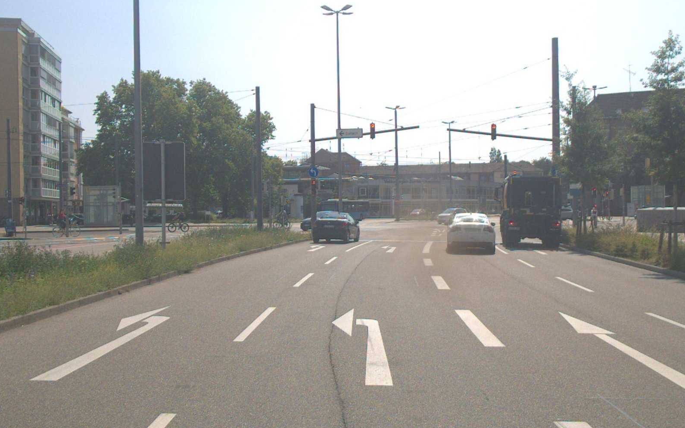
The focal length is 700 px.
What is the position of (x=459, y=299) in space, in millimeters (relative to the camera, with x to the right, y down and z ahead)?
(2074, 1452, 12386)

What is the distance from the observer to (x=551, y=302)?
1198 cm

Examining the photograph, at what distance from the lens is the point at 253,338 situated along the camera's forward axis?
8485 mm

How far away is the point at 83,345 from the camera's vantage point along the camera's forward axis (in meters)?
7.83

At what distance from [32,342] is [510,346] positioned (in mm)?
5483

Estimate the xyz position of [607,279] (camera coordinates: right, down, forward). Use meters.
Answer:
(6.22, 1.48, 16.31)

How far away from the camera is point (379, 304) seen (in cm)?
1161

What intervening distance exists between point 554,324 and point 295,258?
13.0 m

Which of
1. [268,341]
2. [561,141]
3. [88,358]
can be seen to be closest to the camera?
[88,358]

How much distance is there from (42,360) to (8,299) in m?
2.85

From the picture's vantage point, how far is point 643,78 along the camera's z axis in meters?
20.4

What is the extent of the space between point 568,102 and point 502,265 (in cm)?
1382

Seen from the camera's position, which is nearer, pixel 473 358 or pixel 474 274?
pixel 473 358

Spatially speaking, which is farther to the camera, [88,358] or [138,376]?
[88,358]

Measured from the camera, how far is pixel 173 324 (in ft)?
30.9

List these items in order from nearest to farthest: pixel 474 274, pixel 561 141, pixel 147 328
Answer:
pixel 147 328, pixel 474 274, pixel 561 141

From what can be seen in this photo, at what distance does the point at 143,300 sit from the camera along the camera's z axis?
11937 mm

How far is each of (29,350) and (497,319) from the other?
625cm

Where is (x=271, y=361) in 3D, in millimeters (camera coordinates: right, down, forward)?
(-733, 1445, 7175)

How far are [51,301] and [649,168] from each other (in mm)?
16553

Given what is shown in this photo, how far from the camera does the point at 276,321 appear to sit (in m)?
9.71

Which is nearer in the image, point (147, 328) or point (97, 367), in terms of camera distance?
point (97, 367)

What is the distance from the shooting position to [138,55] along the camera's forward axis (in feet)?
58.1
